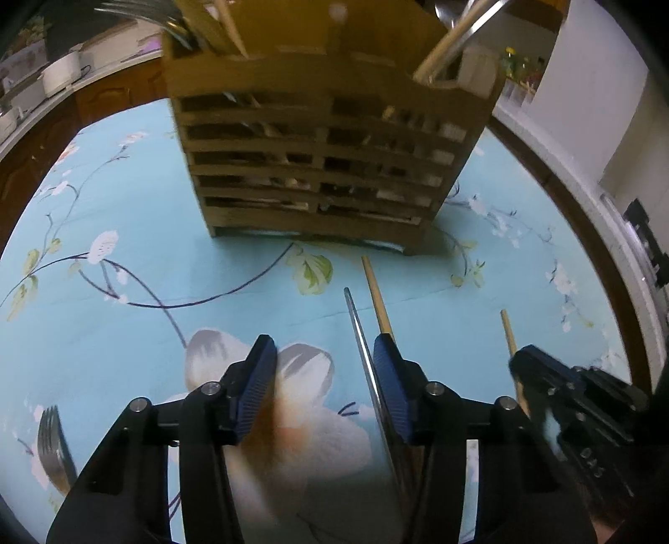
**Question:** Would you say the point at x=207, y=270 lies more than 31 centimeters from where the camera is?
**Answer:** no

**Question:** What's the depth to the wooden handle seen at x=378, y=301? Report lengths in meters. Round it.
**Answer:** 0.15 meters

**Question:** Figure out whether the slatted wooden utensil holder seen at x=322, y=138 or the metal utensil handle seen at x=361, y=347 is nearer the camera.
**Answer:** the slatted wooden utensil holder

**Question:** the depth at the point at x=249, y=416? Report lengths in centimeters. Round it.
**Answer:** 8 centimeters

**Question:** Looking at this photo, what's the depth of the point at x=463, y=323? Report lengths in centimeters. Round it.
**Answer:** 14 centimeters

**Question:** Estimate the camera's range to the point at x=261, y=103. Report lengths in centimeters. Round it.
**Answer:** 9 centimeters

